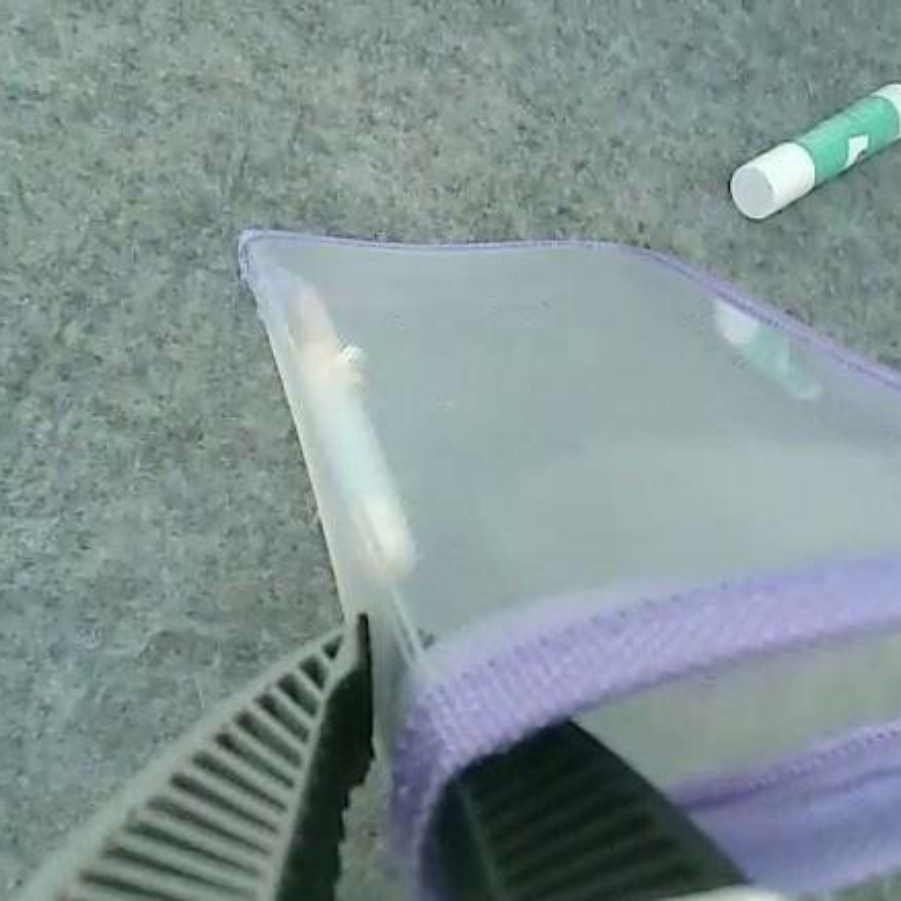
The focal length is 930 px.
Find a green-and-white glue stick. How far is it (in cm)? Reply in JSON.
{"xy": [797, 165], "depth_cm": 33.9}
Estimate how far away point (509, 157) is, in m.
0.320
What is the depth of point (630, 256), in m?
0.333
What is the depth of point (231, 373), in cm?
27.8
